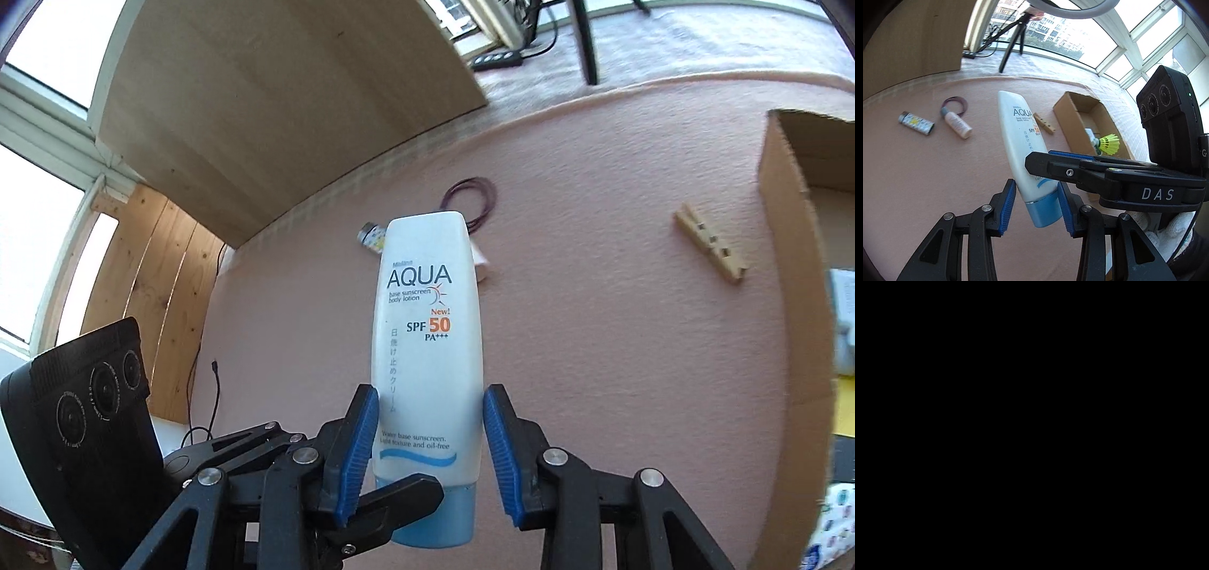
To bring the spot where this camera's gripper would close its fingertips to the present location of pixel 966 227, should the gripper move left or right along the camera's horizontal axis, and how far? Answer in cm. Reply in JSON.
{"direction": "left", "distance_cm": 4.1}

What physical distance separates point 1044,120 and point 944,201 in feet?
0.798

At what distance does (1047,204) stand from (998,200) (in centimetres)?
4.1

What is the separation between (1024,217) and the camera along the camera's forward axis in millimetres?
173

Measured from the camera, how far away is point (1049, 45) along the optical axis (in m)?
0.498

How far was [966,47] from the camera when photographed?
0.270m

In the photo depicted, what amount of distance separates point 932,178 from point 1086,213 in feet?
0.595

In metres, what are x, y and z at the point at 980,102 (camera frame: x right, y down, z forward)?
(-0.106, -0.085, 0.225)

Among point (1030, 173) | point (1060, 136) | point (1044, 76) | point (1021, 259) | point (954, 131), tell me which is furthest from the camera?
point (1044, 76)

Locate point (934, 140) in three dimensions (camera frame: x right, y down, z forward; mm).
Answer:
(-151, -10, 156)

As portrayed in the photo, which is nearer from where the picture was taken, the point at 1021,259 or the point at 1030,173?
the point at 1030,173

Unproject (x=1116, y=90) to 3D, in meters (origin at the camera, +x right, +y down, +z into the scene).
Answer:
(0.724, -0.521, 0.976)

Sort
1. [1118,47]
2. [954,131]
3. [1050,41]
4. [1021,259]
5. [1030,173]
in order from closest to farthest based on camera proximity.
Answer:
[1030,173]
[1021,259]
[954,131]
[1050,41]
[1118,47]

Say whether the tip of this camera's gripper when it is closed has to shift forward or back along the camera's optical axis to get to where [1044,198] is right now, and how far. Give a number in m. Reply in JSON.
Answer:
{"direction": "back", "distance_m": 0.029}

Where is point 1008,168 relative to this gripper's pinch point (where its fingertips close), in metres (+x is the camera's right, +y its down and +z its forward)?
(-0.042, -0.002, 0.067)

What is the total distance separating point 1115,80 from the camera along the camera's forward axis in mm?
1187

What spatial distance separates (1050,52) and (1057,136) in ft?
1.652

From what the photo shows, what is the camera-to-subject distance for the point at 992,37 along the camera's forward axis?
10.40 inches

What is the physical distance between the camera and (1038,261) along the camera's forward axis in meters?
0.146

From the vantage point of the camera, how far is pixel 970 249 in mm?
41

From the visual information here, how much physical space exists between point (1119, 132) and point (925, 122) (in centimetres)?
45.9

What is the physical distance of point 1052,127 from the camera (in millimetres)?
279

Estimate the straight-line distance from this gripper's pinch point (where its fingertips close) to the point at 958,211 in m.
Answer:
0.111

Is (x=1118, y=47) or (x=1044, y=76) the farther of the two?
(x=1118, y=47)

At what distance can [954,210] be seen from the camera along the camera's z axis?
134 mm

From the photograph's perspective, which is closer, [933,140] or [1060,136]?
[933,140]

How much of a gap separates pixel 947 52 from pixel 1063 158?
305mm
